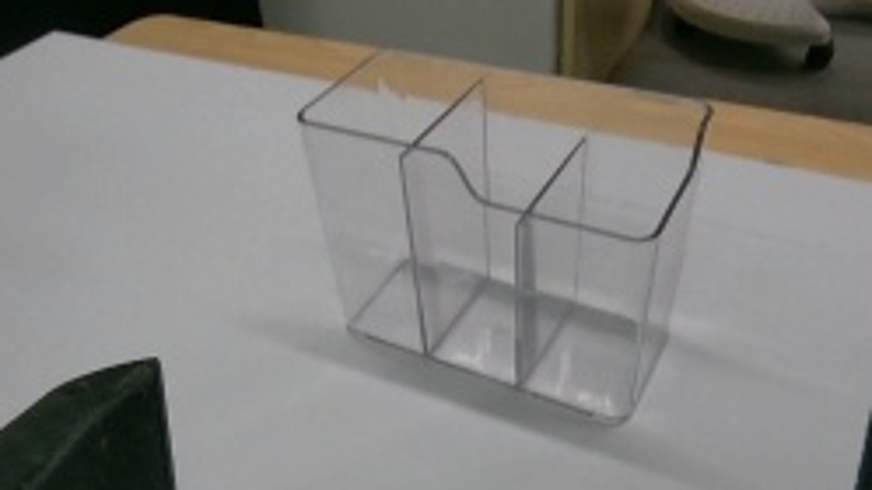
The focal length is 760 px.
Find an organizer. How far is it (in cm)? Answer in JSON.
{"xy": [502, 180], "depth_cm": 29.9}
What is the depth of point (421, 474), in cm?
27.3
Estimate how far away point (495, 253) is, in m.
0.254
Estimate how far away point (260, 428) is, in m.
0.294
